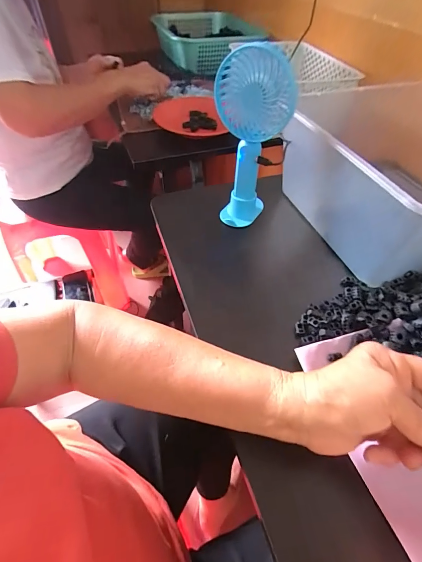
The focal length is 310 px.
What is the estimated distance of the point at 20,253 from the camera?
103.2 centimetres

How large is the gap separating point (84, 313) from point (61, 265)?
132.0 cm

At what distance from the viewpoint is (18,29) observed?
62.0cm

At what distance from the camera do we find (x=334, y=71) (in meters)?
0.700

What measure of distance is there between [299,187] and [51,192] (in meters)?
0.666

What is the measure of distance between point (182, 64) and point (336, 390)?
110.7 cm

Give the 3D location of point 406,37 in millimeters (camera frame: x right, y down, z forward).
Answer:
(443, -553, 694)

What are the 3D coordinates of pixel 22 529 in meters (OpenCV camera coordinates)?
(-0.103, 0.136, 0.167)

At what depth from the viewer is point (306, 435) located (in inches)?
8.93

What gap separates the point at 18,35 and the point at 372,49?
0.796m

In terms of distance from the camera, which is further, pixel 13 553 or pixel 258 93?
pixel 258 93

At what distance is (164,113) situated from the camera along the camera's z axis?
73.1 cm

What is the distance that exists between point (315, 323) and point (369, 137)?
416 millimetres

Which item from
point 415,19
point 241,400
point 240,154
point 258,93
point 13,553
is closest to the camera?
point 13,553

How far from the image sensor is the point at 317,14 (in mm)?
665

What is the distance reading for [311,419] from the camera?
21.5cm

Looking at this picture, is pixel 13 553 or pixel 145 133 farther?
pixel 145 133

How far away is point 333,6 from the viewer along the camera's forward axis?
2.127ft

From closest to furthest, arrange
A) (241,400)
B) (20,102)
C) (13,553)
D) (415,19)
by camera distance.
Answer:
(13,553) < (241,400) < (20,102) < (415,19)

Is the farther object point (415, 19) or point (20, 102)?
point (415, 19)

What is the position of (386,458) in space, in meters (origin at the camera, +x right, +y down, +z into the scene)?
(0.132, 0.133, 0.229)

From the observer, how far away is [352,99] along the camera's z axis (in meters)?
0.494

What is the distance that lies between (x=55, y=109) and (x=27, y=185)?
281 mm
